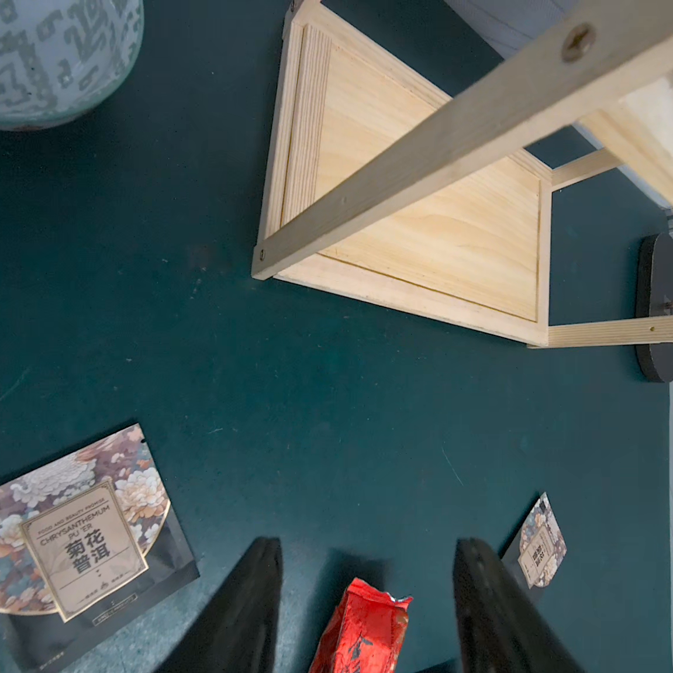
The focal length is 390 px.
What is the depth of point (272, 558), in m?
0.088
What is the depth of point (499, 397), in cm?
38.0
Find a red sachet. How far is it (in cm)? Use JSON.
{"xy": [362, 639], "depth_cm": 25.0}
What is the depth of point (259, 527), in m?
0.243
